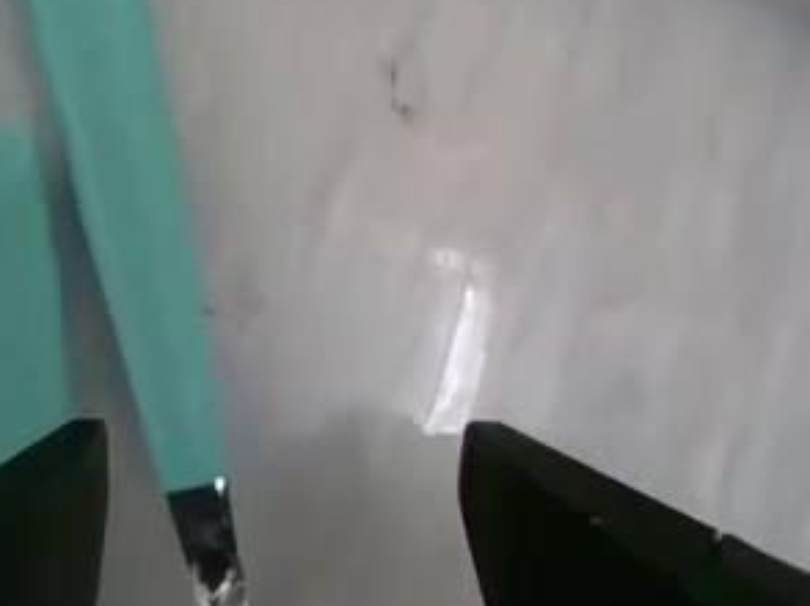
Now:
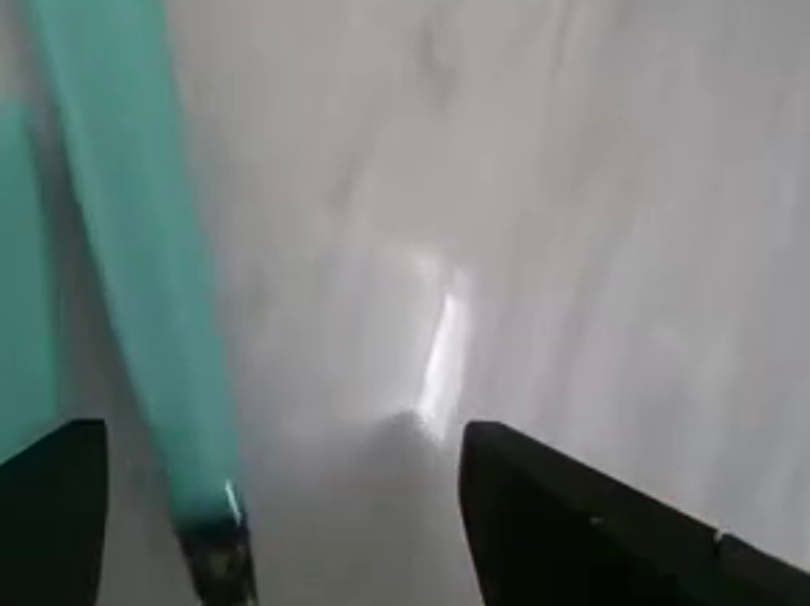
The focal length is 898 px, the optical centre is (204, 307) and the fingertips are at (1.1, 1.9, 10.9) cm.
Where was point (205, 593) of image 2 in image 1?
[196, 560]
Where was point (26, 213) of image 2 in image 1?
[37, 230]
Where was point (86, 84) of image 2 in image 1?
[94, 111]
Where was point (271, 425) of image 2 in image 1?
[263, 414]
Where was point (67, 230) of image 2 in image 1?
[74, 243]
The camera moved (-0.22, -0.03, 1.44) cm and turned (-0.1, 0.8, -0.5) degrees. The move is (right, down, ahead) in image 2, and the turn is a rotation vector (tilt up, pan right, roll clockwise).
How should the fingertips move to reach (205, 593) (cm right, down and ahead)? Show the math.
Same point in image 1: (196, 560)
Lens distortion: small
Corrected for the turn = (196, 560) rotated by (0.1, -0.8, 0.5) degrees = (181, 558)
Shift in y = 558 - 593 = -35 px
Pixels from centre = 558 - 307 = 251 px
Depth = (focal length × move down - pixels from centre × move ahead) / shift = (898 × (-0.03) - 251 × 1.44) / (-35) = (-26.94 - 361.44) / (-35) = -388.38 / (-35) = 11.1 cm
Right of the camera = (x - centre x) × depth / focal length = (205 - 204) × 11.1 / 898 = 0.0 cm
Down from the camera = (y - centre y) × depth / focal length = (593 - 307) × 11.1 / 898 = 3.5 cm
From the fingertips = (right, down, depth) - fingertips = (0.0, 3.5, 11.1) - (1.1, 1.9, 10.9) = (-1.1, 1.6, 0.2) cm
Is that point where the fingertips would close? maybe
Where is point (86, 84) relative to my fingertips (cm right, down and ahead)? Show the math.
Same point in image 1: (94, 111)
Lens distortion: small
Corrected for the turn = (94, 111) rotated by (0.1, -0.8, 0.5) degrees = (83, 108)
Shift in y = 108 - 84 = 24 px
Pixels from centre = 108 - 307 = -199 px
Depth = (focal length × move down - pixels from centre × move ahead) / shift = (898 × (-0.03) - (-199) × 1.44) / 24 = (-26.94 - (-286.56)) / 24 = 259.62 / 24 = 10.8 cm
Right of the camera = (x - centre x) × depth / focal length = (86 - 204) × 10.8 / 898 = -1.4 cm
Down from the camera = (y - centre y) × depth / focal length = (84 - 307) × 10.8 / 898 = -2.7 cm
From the fingertips = (right, down, depth) - fingertips = (-1.4, -2.7, 10.8) - (1.1, 1.9, 10.9) = (-2.5, -4.6, -0.1) cm
Is that point where the fingertips would close? no
